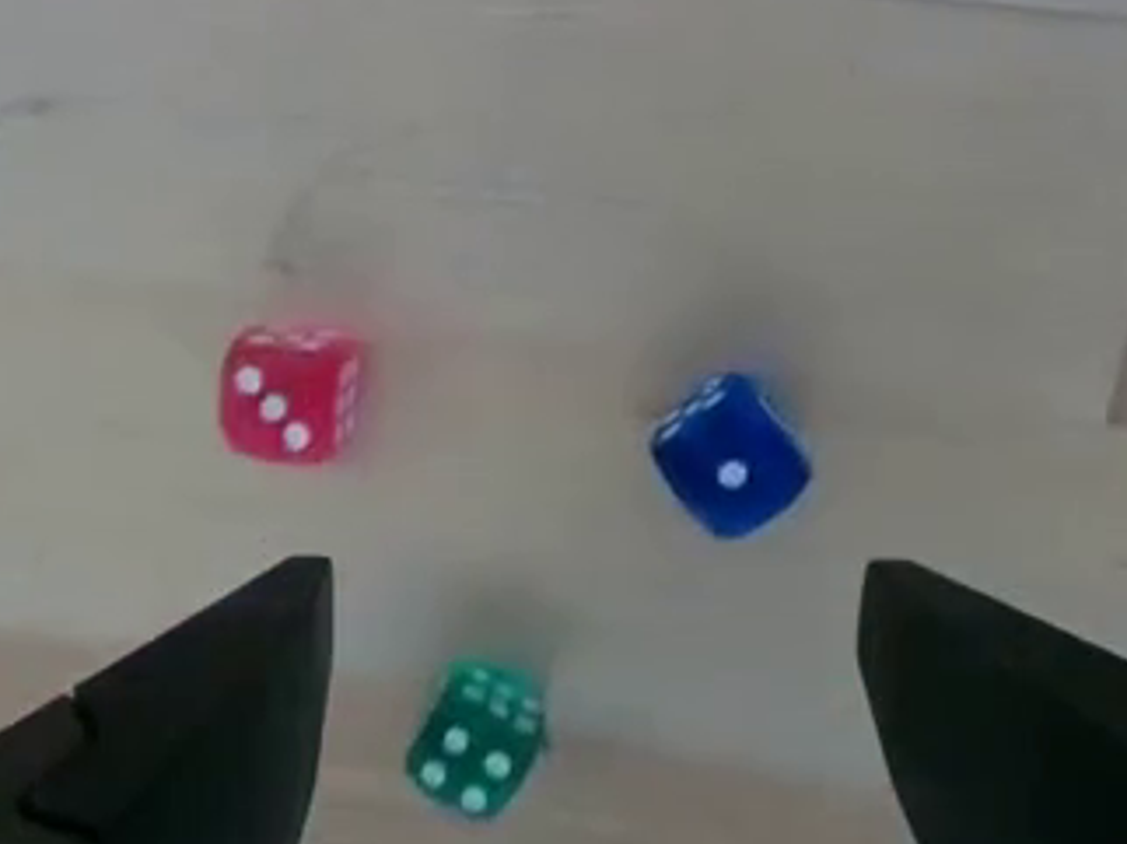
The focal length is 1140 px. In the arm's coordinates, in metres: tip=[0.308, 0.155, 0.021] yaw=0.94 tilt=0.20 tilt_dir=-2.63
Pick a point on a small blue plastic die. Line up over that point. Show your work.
Small blue plastic die: pixel (726, 443)
Where the gripper would land: (625, 484)
Offset right in the image ~ 0.012 m
Offset up in the image ~ 0.010 m
Image right, in the arm's axes = (cos(yaw), sin(yaw)) = (cos(0.94), sin(0.94)) = (0.590, 0.808)
Image up, in the arm's axes = (-sin(yaw), cos(yaw)) = (-0.808, 0.590)
Move = offset right * image right + offset up * image up = 0.012 * (0.590, 0.808) + 0.010 * (-0.808, 0.590) = (-0.001, 0.016) m
Target = tip + move = (0.308, 0.155) + (-0.001, 0.016) = (0.307, 0.171) m
Length of the move = sqrt((-0.001)**2 + 0.016**2) = 0.016 m
Lined up to begin with (within 0.02 m)? 0.016 < 0.02, so yes
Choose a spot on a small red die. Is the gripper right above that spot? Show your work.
Small red die: pixel (292, 379)
Where the gripper would land: (625, 484)
Offset right in the image ~ -0.037 m
Offset up in the image ~ 0.015 m
Image right, in the arm's axes = (cos(yaw), sin(yaw)) = (cos(0.94), sin(0.94)) = (0.590, 0.808)
Image up, in the arm's axes = (-sin(yaw), cos(yaw)) = (-0.808, 0.590)
Move = offset right * image right + offset up * image up = -0.037 * (0.590, 0.808) + 0.015 * (-0.808, 0.590) = (-0.034, -0.021) m
Target = tip + move = (0.308, 0.155) + (-0.034, -0.021) = (0.274, 0.134) m
Length of the move = sqrt((-0.034)**2 + (-0.021)**2) = 0.040 m
Lined up (within 0.02 m)? 0.040 >= 0.02, so no
